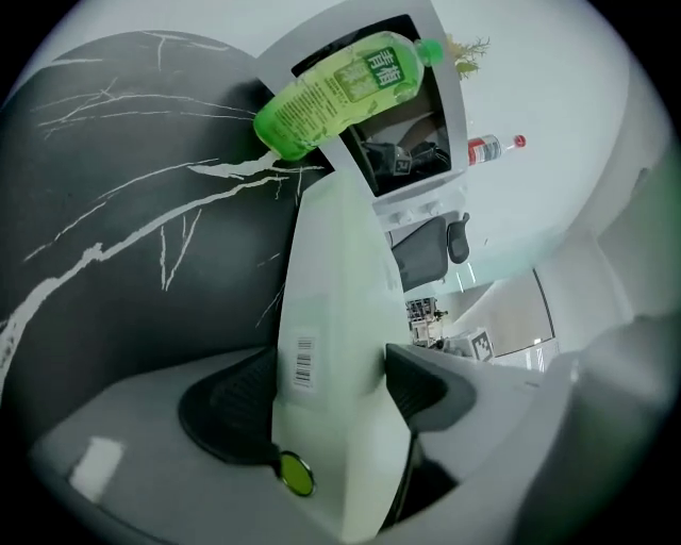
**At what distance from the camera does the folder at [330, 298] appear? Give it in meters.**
That's 0.087 m.

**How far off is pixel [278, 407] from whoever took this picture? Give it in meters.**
0.074 m from the camera.

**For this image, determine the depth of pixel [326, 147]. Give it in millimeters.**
It's 219 mm away.

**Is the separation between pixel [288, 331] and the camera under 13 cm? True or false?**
True.

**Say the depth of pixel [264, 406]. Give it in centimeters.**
Its depth is about 6.8 cm.

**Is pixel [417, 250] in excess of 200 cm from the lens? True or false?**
False.

